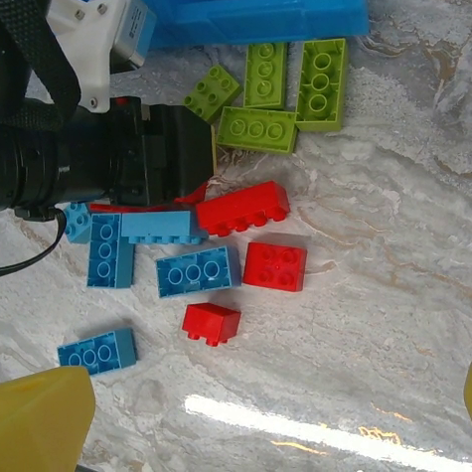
fingertips to the small red brick seen at <211, 322> (cm): 19
gripper tip distance to the square red brick seen at <275, 264> (cm): 19
L/R offset to the long red brick seen at <243, 209> (cm; count right as positive): -2
gripper advance to level with the long red brick seen at <243, 209> (cm): 19
